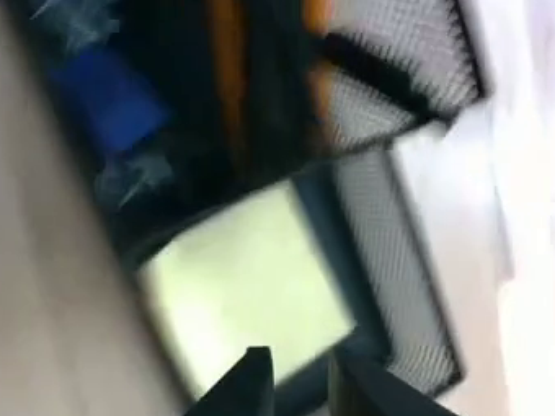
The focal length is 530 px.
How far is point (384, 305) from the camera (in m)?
0.260
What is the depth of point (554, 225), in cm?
30.2
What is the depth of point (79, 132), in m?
0.197
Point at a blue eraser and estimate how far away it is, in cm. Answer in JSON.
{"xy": [108, 93], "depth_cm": 19.5}
